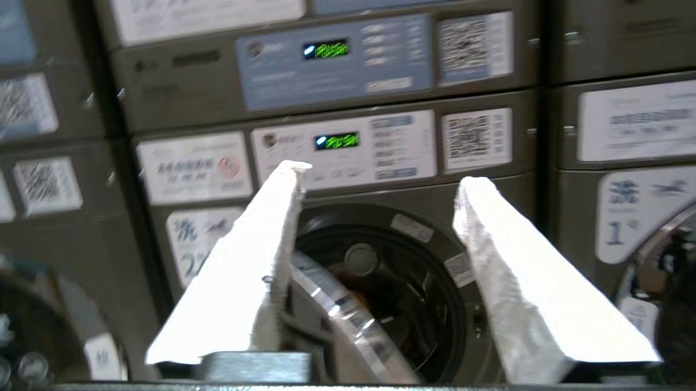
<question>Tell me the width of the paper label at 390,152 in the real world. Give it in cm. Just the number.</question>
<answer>10.1</answer>
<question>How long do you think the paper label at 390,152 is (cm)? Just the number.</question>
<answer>27.1</answer>
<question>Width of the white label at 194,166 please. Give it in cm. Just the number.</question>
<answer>10.0</answer>
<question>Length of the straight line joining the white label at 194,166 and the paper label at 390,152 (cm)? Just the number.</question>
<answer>30.2</answer>
